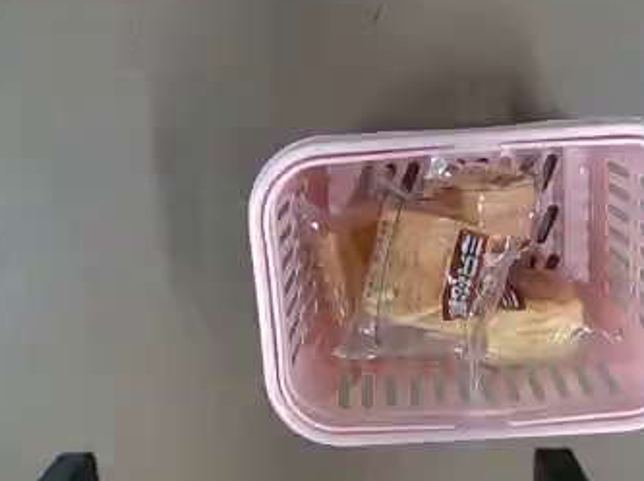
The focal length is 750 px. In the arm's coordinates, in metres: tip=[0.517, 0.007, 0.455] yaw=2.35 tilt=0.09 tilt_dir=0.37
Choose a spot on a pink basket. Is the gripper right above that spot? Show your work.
Pink basket: at (625, 184)
Where the gripper would land: (374, 152)
Error right in the picture: about 0.178 m
Error up in the picture: about -0.014 m
Picture right, in the arm's axes = (cos(yaw), sin(yaw)) = (cos(2.35), sin(2.35)) = (-0.703, 0.711)
Picture up, in the arm's axes = (-sin(yaw), cos(yaw)) = (-0.711, -0.703)
Move = error right * picture right + error up * picture up = 0.178 * (-0.703, 0.711) + (-0.014) * (-0.711, -0.703) = (-0.115, 0.136) m
New position = tip + move = (0.517, 0.007) + (-0.115, 0.136) = (0.402, 0.143) m
Distance to move = sqrt((-0.115)^2 + 0.136^2) = 0.178 m
Lined up (within 0.02 m)? 0.178 >= 0.02, so no
